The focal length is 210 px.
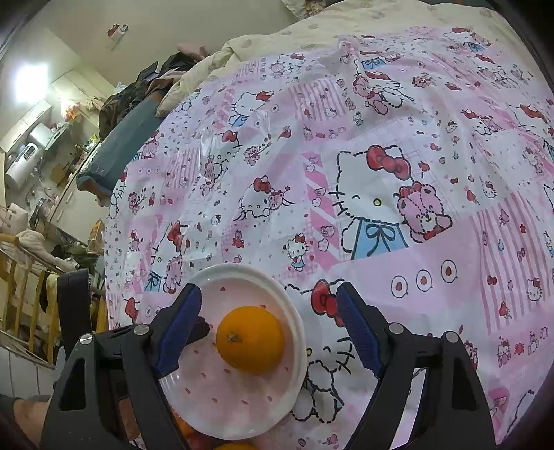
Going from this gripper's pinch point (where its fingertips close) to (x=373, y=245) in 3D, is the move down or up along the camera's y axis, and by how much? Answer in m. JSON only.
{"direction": "up", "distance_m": 0.023}

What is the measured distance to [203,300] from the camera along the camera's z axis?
0.252m

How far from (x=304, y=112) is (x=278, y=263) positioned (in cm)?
22.6

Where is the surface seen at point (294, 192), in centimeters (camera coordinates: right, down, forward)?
(3.1, -4.6, 25.5)

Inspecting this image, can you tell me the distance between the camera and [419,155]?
0.175 m

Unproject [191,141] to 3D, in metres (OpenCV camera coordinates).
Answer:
(-0.185, -0.215, 0.458)

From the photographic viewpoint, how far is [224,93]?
450mm

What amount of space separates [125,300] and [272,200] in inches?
12.24

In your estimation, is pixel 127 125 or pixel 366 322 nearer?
pixel 366 322

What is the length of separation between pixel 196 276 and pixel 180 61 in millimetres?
1208

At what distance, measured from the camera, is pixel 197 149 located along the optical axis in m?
0.431

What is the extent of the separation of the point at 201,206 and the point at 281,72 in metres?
0.401

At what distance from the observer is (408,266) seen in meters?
0.145

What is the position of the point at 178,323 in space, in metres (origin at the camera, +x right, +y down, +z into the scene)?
(-0.039, 0.040, 0.080)

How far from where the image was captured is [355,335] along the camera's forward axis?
84 mm

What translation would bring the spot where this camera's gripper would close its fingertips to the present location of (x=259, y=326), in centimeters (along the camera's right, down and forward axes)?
(-0.9, 4.4, 3.7)

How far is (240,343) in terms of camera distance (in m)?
0.156

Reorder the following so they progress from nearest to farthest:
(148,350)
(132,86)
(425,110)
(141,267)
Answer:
(148,350) < (425,110) < (141,267) < (132,86)

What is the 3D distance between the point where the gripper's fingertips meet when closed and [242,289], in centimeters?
10.7

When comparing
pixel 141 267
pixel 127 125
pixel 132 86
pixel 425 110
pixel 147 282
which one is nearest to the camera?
pixel 425 110

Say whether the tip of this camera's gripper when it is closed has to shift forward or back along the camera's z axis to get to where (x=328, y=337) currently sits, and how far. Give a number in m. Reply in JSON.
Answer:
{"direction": "forward", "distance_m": 0.026}

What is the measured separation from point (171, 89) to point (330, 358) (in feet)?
2.944

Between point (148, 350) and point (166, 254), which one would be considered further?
point (166, 254)

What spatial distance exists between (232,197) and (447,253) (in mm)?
262

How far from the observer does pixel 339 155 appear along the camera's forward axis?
0.243 meters

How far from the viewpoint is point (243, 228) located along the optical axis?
0.263m
